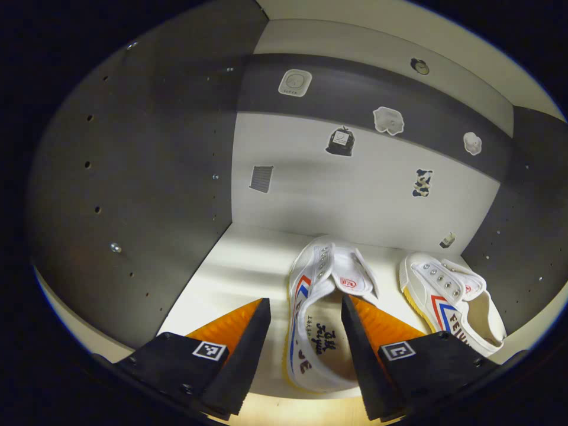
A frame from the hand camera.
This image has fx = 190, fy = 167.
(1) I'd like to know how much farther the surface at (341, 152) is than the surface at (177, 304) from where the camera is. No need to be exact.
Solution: 8 cm
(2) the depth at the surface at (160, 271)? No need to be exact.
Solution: 15 cm
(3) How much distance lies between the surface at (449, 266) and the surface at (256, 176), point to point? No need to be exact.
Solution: 32 cm
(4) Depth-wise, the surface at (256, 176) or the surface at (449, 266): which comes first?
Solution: the surface at (449, 266)
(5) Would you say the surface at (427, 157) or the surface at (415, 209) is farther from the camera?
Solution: the surface at (415, 209)
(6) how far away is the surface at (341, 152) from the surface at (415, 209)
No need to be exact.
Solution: 17 cm
